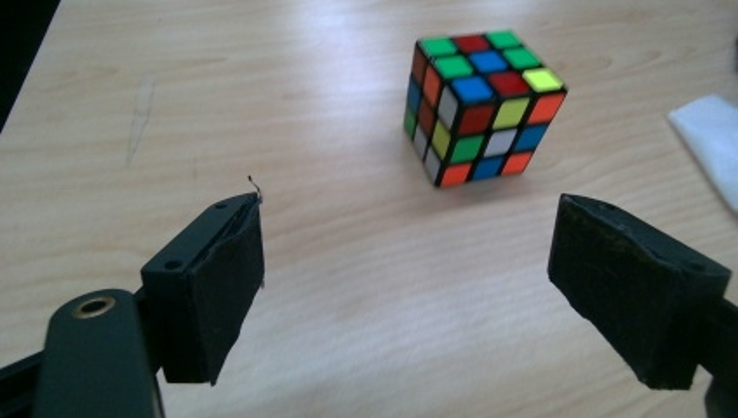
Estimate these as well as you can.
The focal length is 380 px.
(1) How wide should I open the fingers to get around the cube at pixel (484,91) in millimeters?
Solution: 80
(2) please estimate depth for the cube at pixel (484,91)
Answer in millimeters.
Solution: 167
